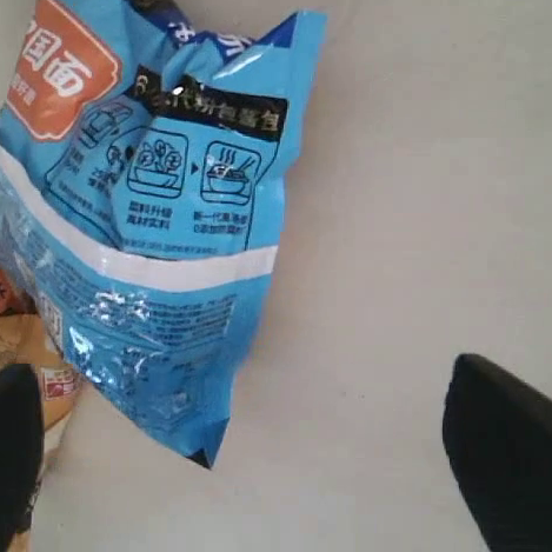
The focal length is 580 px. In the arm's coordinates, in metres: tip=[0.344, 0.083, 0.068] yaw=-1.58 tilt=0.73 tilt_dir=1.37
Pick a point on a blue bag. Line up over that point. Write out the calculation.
Blue bag: pixel (146, 146)
Where the gripper would land: (393, 313)
Gap right in the picture ≈ -0.044 m
Gap up in the picture ≈ 0.049 m
Picture right, in the arm's axes = (cos(yaw), sin(yaw)) = (cos(-1.58), sin(-1.58)) = (-0.009, -1.000)
Picture up, in the arm's axes = (-sin(yaw), cos(yaw)) = (1.000, -0.009)
Move = gap right × picture right + gap up × picture up = -0.044 × (-0.009, -1.000) + 0.049 × (1.000, -0.009) = (0.049, 0.044) m
Target = tip + move = (0.344, 0.083) + (0.049, 0.044) = (0.393, 0.127) m
Distance to move = √(0.049² + 0.044²) = 0.066 m
Already lined up (within 0.02 m)? 0.066 ≥ 0.02, so no
